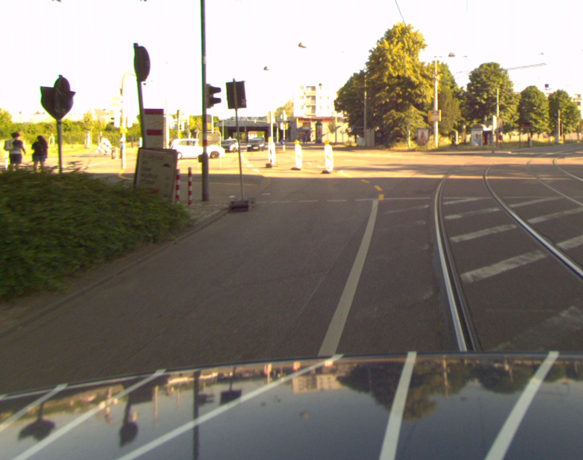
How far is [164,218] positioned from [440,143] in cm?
4066

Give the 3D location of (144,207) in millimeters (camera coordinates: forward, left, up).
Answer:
(7569, 2146, 415)

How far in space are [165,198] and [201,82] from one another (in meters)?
4.09

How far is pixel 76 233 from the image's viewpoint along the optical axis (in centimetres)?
627

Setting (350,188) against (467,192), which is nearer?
(467,192)

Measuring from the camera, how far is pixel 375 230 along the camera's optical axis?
7.45 m

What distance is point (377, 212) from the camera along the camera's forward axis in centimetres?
923

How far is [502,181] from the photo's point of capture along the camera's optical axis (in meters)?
13.0

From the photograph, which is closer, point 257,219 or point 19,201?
point 19,201

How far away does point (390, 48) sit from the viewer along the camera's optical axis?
43.0 metres

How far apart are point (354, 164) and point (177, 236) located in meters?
17.3

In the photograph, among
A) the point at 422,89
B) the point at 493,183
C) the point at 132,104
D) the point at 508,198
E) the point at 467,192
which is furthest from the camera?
the point at 422,89

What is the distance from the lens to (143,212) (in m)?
7.46

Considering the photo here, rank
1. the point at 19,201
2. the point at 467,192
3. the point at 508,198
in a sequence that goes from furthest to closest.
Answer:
the point at 467,192
the point at 508,198
the point at 19,201

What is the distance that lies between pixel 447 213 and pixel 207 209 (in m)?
5.75

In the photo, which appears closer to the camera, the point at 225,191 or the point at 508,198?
the point at 508,198

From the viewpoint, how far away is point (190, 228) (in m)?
8.32

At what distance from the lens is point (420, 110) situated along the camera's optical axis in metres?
48.6

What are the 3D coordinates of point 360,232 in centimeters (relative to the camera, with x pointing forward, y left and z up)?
(741, -123, -7)

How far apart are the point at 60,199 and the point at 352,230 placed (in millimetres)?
4218

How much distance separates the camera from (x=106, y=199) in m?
7.57

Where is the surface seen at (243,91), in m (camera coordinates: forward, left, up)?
(9.85, 1.05, 3.16)

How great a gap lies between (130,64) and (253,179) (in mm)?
9975
